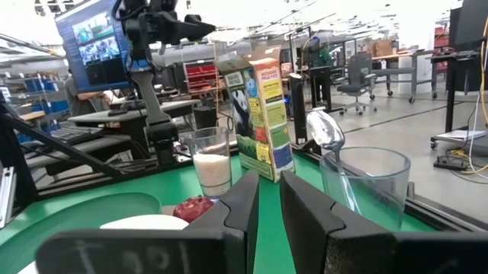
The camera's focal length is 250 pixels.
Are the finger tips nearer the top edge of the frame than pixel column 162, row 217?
Yes.
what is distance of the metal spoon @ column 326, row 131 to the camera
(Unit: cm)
It's about 31.0 centimeters away.
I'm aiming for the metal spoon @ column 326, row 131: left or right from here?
Confirmed: right.
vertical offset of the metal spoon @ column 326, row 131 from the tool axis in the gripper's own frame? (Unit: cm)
Move 4.4 centimeters down.
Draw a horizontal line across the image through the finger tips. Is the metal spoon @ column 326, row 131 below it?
No.
